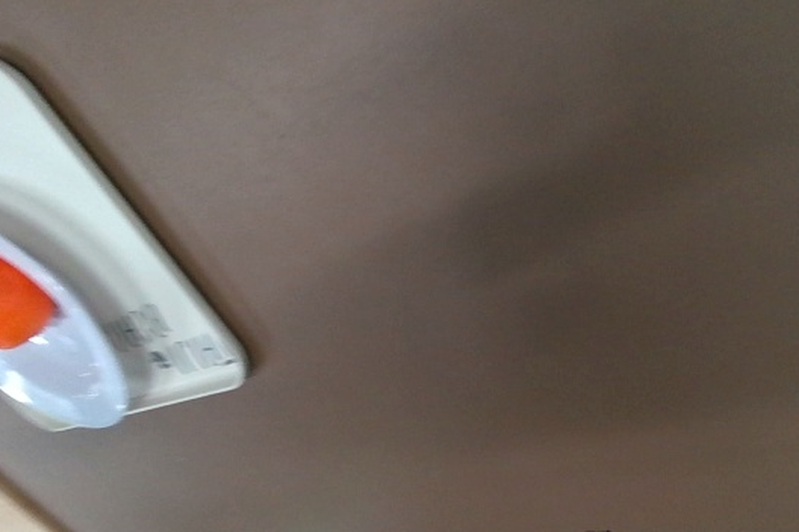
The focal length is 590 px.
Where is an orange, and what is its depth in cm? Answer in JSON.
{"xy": [6, 310], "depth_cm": 44.9}
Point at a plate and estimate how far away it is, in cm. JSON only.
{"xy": [64, 375], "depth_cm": 57.1}
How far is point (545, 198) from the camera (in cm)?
27.9
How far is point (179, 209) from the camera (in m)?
0.38
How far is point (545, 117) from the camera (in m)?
0.26
